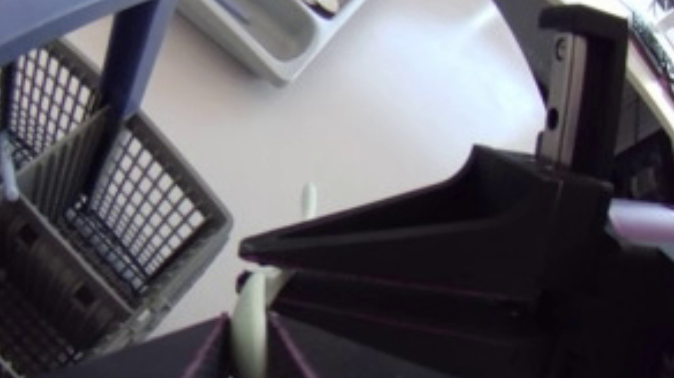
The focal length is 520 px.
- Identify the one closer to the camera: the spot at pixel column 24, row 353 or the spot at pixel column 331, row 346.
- The spot at pixel column 331, row 346.
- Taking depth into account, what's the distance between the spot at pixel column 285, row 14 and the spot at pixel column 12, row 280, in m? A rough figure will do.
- Approximately 0.32m.
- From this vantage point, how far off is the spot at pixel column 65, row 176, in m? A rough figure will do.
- Approximately 0.22m.
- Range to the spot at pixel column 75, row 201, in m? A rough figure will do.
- Approximately 0.27m.
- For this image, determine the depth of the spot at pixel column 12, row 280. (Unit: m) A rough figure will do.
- Approximately 0.24m.
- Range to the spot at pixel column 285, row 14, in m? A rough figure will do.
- Approximately 0.44m.
